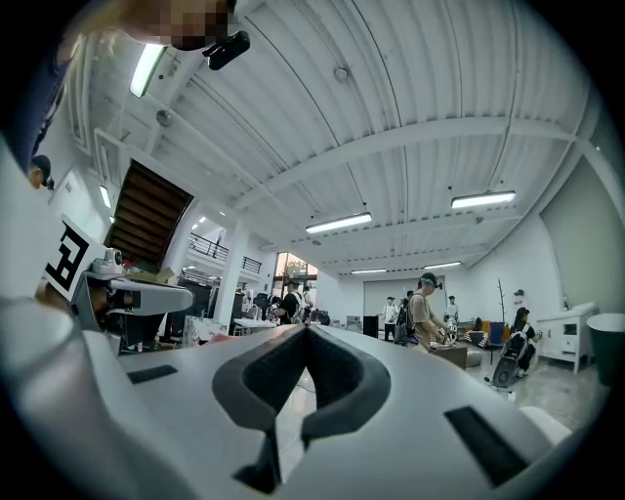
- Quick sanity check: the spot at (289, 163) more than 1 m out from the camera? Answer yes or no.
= Yes
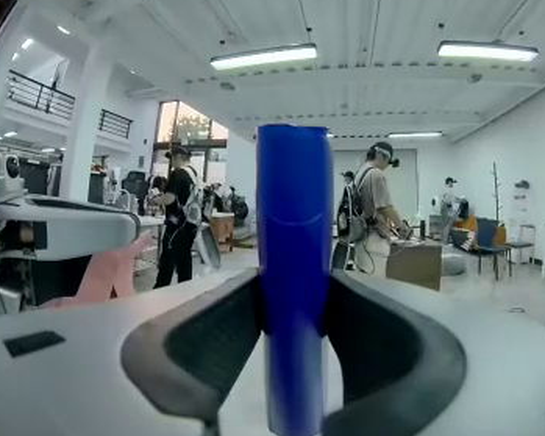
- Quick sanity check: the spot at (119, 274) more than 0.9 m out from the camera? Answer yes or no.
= Yes
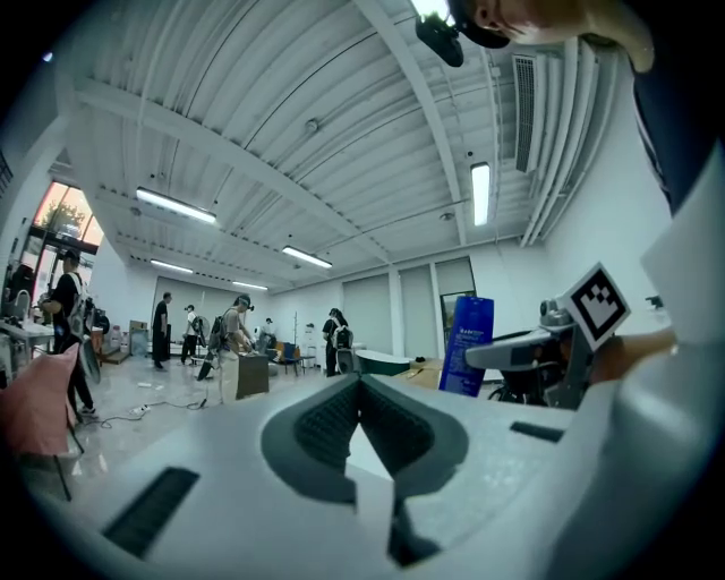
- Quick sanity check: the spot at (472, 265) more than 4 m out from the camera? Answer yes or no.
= No
